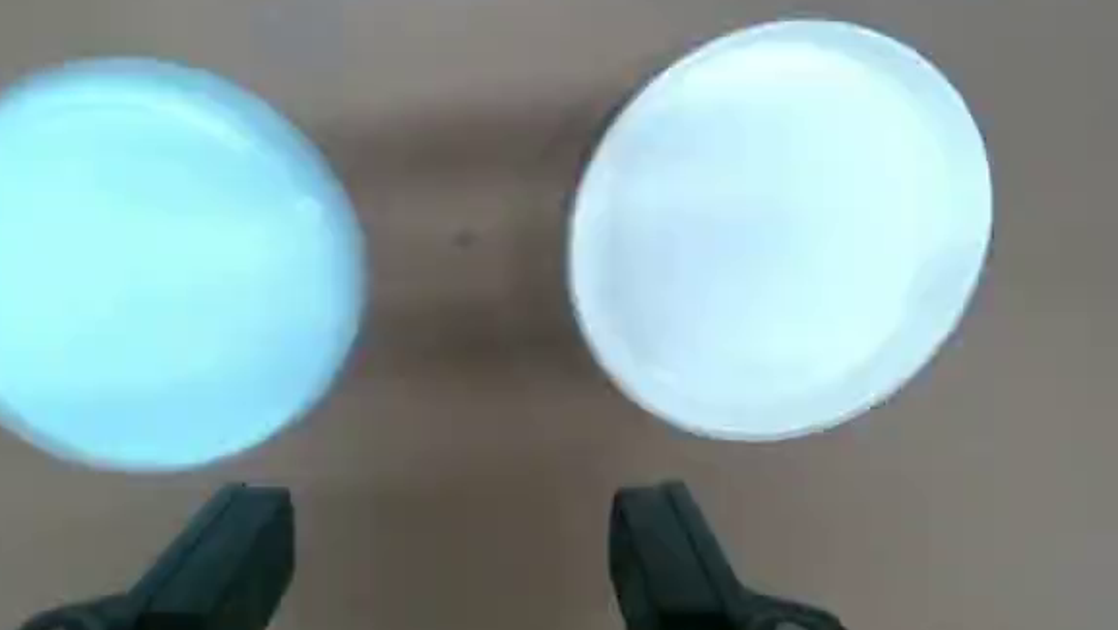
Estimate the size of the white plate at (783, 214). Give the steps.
Actual span ~ 18.9 cm
Opposite edges: (622, 388), (939, 72)
Span in pixels = sqrt((939 - 622)**2 + (388 - 72)**2) = 448 px
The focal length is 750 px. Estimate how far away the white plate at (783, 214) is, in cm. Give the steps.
Depth = focal length * actual span / span in pixels = 750 * 18.9 / 448 = 31.6 cm
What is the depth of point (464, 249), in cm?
33.4
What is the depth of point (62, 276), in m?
0.30
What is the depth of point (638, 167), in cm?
32.5
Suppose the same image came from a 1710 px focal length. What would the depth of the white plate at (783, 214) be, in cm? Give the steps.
Depth = focal length * actual span / span in pixels = 1710 * 18.9 / 448 = 72.1 cm
